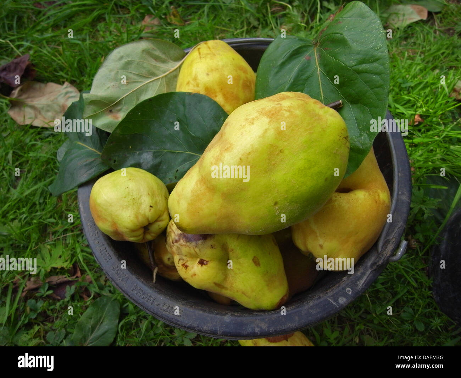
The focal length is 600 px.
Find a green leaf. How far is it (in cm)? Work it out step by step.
Location: (161, 135)
Endpoints: (104, 161), (222, 109)
Size in pixels = sqrt((222 - 104)**2 + (161 - 109)**2) = 129 px
Actual size ~ 11.7 cm
Distance from the camera = focal length * actual size / size in pixels = 600 * 11.7 / 129 = 54.4 cm
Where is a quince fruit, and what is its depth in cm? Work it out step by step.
Location: (264, 168)
Endpoints: (176, 223), (342, 119)
Size in pixels = sqrt((342 - 176)**2 + (223 - 119)**2) = 196 px
Actual size ~ 14.3 cm
Distance from the camera = focal length * actual size / size in pixels = 600 * 14.3 / 196 = 43.8 cm
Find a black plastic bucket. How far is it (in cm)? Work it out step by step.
Location: (239, 316)
Endpoints: (128, 297), (407, 214)
Size in pixels = sqrt((407 - 128)**2 + (297 - 214)**2) = 291 px
Actual size ~ 24.7 cm
Distance from the camera = focal length * actual size / size in pixels = 600 * 24.7 / 291 = 50.9 cm
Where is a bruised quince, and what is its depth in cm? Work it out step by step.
Location: (232, 266)
Endpoints: (166, 242), (287, 286)
Size in pixels = sqrt((287 - 166)**2 + (286 - 242)**2) = 129 px
Actual size ~ 10.7 cm
Distance from the camera = focal length * actual size / size in pixels = 600 * 10.7 / 129 = 49.8 cm
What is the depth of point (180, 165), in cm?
54.9
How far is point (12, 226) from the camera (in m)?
0.732
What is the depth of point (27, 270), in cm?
72.2
